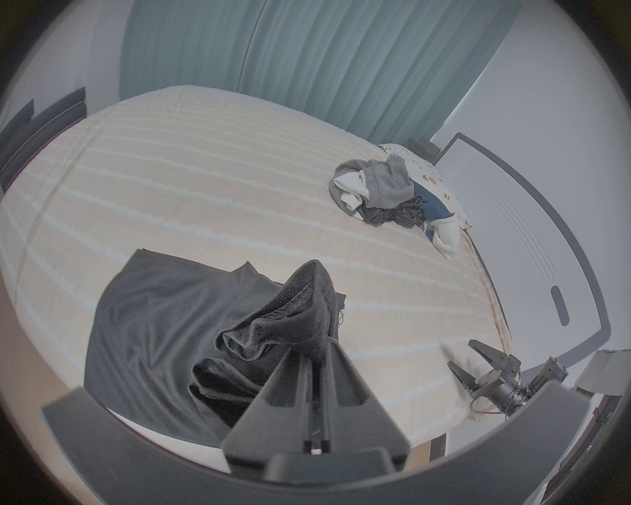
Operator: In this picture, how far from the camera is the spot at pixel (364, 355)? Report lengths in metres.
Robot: 0.219 m
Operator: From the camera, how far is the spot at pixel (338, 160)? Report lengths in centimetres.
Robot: 57.7 cm
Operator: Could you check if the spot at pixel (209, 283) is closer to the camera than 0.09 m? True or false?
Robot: false
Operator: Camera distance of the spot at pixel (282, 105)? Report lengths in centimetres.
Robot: 112.2 cm
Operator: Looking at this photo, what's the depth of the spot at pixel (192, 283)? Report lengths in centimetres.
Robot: 17.7 cm
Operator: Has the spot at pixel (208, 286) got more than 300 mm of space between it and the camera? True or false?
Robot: false
